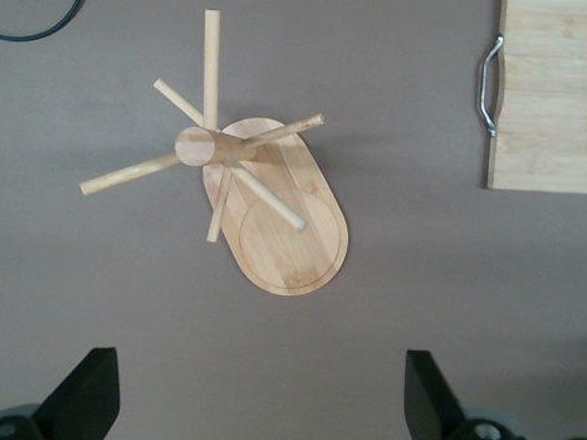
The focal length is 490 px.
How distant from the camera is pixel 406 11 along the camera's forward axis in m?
0.554

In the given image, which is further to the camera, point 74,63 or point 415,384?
point 74,63

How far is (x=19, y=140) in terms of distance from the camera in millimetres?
576

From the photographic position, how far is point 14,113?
22.52 inches

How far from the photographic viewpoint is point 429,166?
578 millimetres

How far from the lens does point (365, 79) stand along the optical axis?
56.5cm

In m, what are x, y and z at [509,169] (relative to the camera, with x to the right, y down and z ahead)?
(0.251, -0.059, 0.562)

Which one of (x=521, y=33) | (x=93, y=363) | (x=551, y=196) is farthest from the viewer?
(x=551, y=196)

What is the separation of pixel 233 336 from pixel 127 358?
0.135m

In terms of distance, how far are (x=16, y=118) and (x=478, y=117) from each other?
0.550 meters

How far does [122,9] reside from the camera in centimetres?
55.6

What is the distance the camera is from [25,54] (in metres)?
0.563

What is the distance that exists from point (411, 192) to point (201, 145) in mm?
351

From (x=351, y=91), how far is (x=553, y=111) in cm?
23.3

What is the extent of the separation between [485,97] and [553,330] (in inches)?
11.69

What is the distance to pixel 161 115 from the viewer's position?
57.3 centimetres

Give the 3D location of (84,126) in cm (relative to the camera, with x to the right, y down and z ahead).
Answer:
(-24.9, -11.2, 57.4)

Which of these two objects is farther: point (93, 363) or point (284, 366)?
point (284, 366)

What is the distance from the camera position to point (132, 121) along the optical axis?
1.883ft

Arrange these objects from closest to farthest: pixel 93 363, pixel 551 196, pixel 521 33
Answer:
pixel 93 363 → pixel 521 33 → pixel 551 196

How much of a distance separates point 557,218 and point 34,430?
1.993ft

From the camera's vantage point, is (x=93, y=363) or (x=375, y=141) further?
(x=375, y=141)

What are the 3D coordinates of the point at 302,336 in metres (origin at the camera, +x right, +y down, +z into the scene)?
(0.011, 0.142, 0.606)
